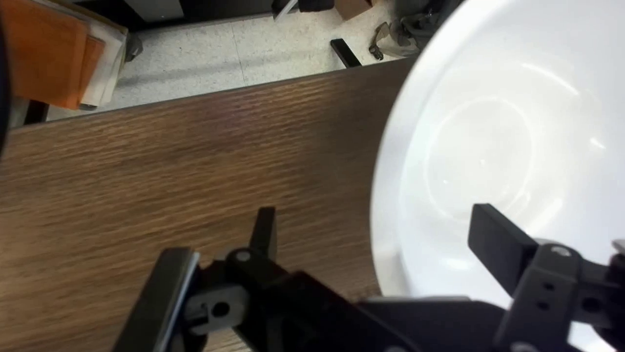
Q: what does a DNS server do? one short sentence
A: It translates domain names into IP addresses.
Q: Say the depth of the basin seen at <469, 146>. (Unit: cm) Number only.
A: 20
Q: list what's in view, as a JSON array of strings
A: ["white round dish", "brown wood-grain tabletop", "black gripper fingers", "light speckled floor", "orange-brown flat object", "small black object on the floor"]
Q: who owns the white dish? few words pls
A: Can't tell from the photo.
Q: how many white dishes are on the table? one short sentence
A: There is one white dish on the table.
